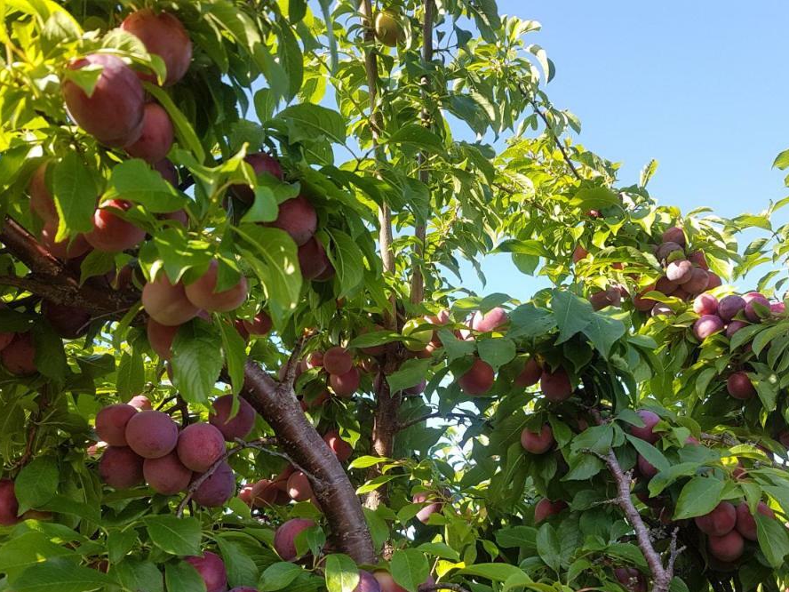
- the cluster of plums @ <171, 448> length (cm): 12.5
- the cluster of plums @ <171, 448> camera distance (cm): 77.5
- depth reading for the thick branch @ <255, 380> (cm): 80.6
